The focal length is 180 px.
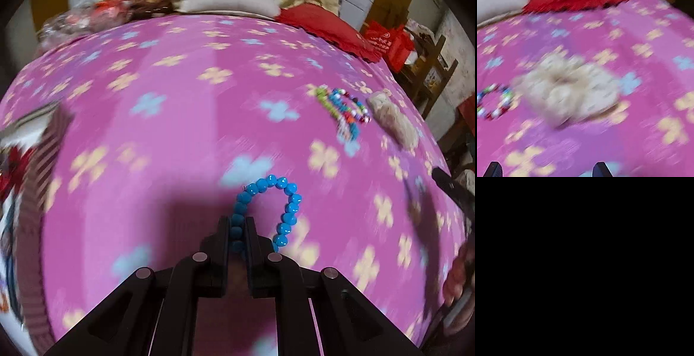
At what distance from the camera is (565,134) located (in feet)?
0.629

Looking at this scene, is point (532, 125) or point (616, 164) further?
point (532, 125)

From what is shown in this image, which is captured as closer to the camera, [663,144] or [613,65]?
[663,144]

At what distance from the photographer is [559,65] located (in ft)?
0.795

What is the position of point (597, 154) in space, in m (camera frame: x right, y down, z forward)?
(0.013, 0.063, 0.170)

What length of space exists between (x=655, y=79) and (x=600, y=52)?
0.358ft

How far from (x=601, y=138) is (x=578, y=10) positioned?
16.45 inches

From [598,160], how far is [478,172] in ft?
0.422

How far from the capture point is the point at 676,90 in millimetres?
229

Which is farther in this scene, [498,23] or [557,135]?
[498,23]

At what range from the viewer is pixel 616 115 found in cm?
20.6

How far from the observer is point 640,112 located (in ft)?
0.675

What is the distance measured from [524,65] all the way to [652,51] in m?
0.224

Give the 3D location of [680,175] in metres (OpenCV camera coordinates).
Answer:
(0.095, 0.075, 0.145)

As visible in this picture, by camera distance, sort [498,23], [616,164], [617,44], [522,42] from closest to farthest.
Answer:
[616,164]
[617,44]
[522,42]
[498,23]

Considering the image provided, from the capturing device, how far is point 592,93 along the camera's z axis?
201mm

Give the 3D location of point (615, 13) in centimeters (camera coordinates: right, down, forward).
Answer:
(8.4, -19.3, 45.0)

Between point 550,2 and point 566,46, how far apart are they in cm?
29.5

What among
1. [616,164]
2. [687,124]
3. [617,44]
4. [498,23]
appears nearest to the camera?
[616,164]

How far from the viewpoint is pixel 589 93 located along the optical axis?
20.1 cm

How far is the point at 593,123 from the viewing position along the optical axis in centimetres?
20.0

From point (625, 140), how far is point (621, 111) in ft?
0.127

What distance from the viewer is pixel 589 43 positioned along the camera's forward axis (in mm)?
340
